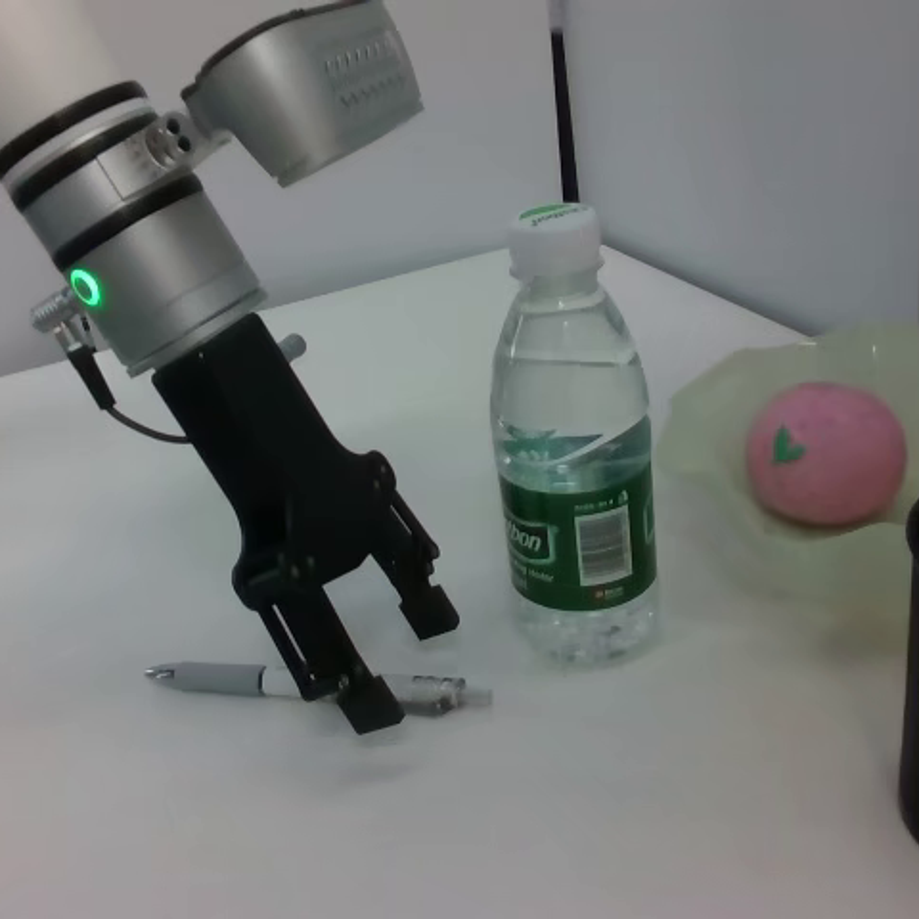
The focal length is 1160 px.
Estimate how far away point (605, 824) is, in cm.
39.3
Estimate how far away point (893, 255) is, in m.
0.642
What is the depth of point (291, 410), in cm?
39.4
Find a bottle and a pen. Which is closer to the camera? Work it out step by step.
Bottle: at (579, 481), depth ≈ 42.3 cm
Pen: at (226, 674), depth ≈ 48.5 cm
Comparison: 42.3 < 48.5
Closer to the camera: bottle
